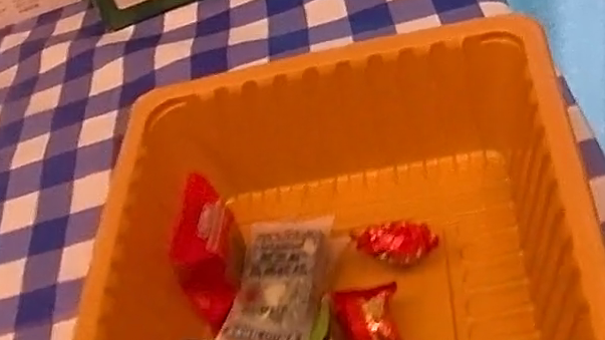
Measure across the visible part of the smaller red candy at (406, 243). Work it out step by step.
True span ~ 3.8 cm
Opposite edges: (355, 243), (437, 243)
Span in the image = 437 - 355 = 82 px
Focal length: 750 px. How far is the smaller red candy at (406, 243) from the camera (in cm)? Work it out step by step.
Distance from the camera = focal length * true span / span in the image = 750 * 3.8 / 82 = 34.8 cm
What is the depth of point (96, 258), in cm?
30.9
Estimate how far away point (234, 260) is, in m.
0.338
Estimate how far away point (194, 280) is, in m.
0.333
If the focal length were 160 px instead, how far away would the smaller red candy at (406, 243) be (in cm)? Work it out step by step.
Distance from the camera = focal length * true span / span in the image = 160 * 3.8 / 82 = 7.4 cm
